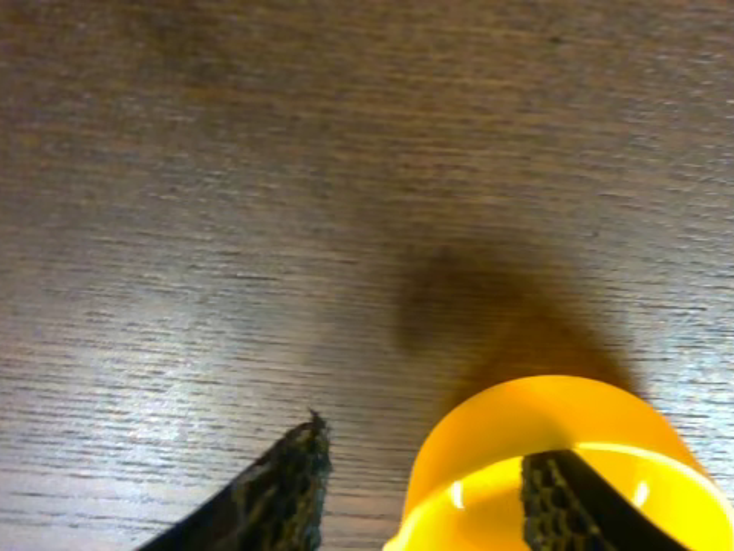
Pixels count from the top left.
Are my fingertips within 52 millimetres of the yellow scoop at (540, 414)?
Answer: Yep.
